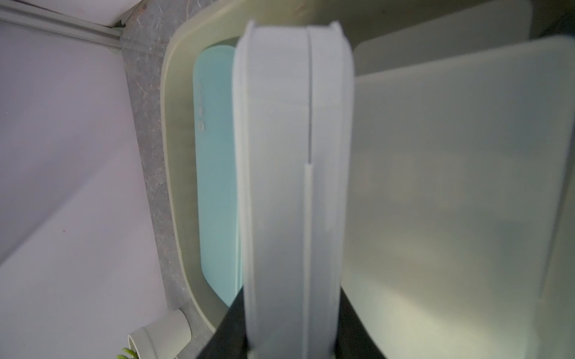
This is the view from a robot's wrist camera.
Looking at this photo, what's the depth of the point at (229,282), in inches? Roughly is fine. 7 inches
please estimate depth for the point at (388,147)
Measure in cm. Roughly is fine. 12 centimeters
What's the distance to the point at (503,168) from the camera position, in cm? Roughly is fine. 9 centimeters
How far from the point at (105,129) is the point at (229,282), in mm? 443 millimeters
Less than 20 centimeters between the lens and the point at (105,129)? no
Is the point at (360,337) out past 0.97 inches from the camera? yes
